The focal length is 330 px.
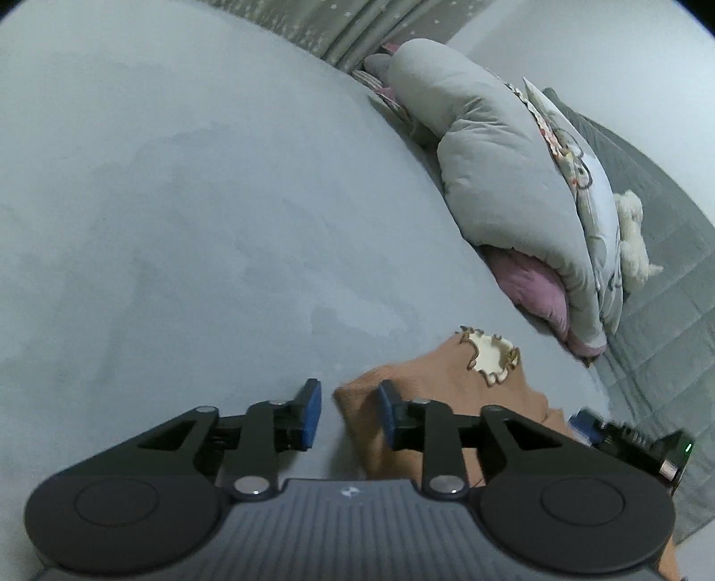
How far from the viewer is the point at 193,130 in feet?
0.74

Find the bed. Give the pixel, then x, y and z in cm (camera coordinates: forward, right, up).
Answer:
(187, 232), at (16.7, -9.0, 4.2)

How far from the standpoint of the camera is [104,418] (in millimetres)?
91

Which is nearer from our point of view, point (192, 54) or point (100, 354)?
point (100, 354)

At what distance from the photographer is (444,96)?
0.61 metres

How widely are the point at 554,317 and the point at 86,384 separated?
628 mm

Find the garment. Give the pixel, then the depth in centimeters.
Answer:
(452, 384), 22.4 centimeters

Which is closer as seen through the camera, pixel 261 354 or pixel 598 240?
pixel 261 354

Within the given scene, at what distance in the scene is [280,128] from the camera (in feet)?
1.08

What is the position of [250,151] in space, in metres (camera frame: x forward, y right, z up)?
(0.261, -0.087, 0.138)

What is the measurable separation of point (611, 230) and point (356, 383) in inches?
25.67

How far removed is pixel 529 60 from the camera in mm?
1368

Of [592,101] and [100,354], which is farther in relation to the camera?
[592,101]

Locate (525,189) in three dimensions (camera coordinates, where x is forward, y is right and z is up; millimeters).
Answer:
(482, 298, 201)

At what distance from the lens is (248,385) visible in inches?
5.56

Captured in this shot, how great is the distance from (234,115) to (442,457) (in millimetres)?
342

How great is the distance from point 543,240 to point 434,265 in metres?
0.25

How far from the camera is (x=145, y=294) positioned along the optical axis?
131 millimetres

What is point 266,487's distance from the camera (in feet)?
0.19
